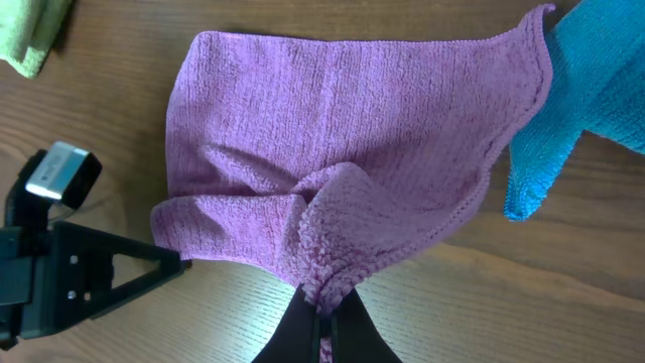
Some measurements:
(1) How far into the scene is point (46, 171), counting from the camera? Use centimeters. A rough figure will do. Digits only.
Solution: 23
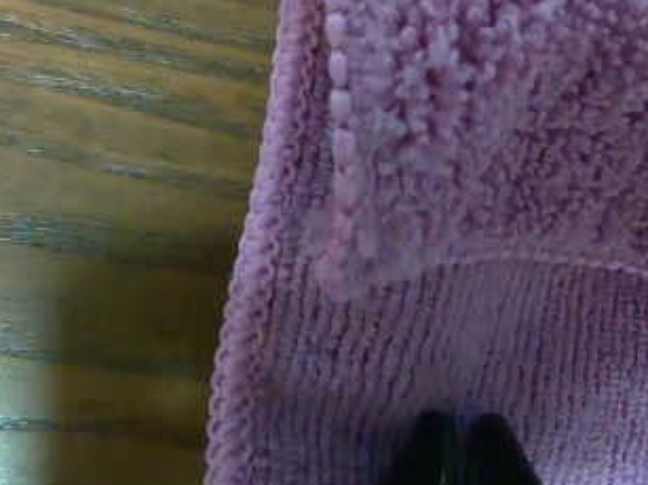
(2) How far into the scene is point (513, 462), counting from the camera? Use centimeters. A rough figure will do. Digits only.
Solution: 8
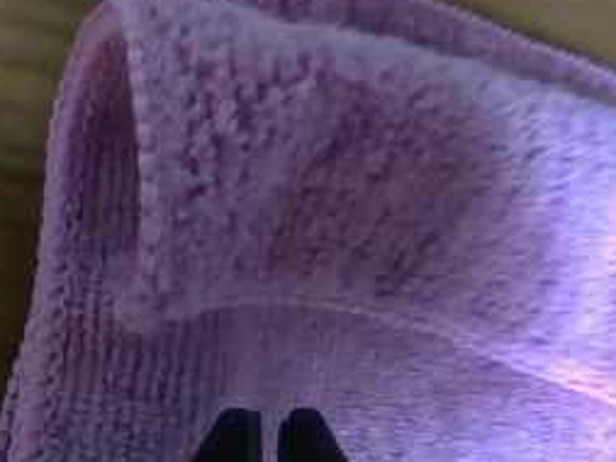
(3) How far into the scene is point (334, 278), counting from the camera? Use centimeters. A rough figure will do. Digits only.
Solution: 13
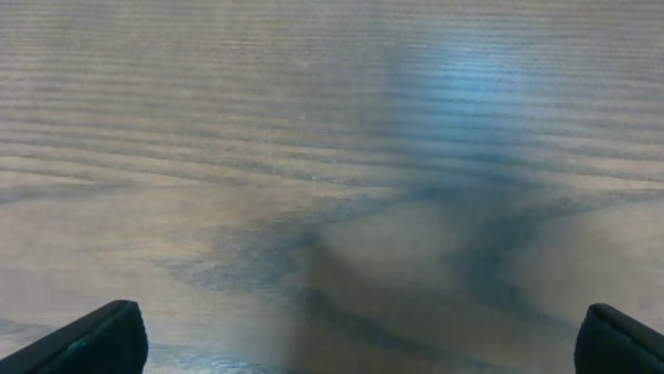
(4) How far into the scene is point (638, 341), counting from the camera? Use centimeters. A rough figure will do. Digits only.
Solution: 7
